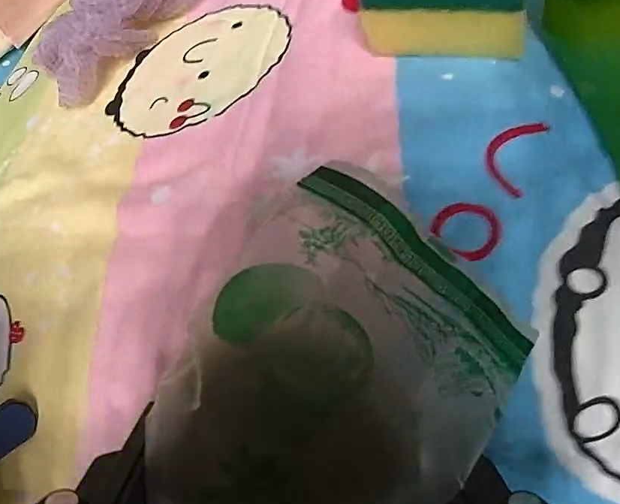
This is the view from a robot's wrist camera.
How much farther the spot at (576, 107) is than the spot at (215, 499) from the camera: 67 mm.
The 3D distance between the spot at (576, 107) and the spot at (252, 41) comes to 155 mm.
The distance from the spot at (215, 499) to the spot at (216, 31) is 233 mm.
